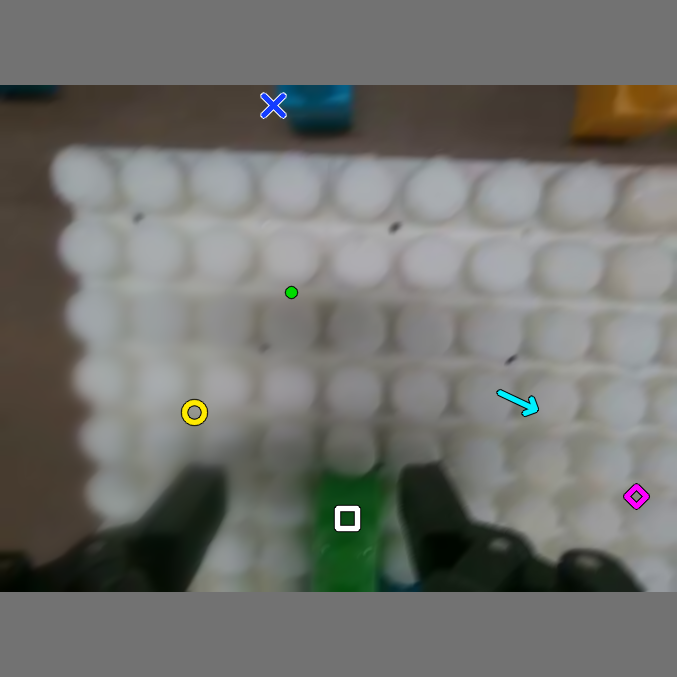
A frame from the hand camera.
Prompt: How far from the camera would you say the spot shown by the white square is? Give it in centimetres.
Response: The spot shown by the white square sits about 18.3 cm away.

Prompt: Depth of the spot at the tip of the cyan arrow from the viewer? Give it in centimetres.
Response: Its depth is about 19.6 cm.

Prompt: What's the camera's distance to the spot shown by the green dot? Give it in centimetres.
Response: The camera is 19.7 cm from the spot shown by the green dot.

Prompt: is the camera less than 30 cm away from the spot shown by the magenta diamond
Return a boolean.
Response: true

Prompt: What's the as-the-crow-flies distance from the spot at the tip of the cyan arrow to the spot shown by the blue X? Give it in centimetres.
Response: roughly 19.9 cm

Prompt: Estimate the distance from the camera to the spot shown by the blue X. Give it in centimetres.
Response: It's 20.5 cm away.

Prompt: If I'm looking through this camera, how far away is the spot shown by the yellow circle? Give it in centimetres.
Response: It's about 21.7 cm away.

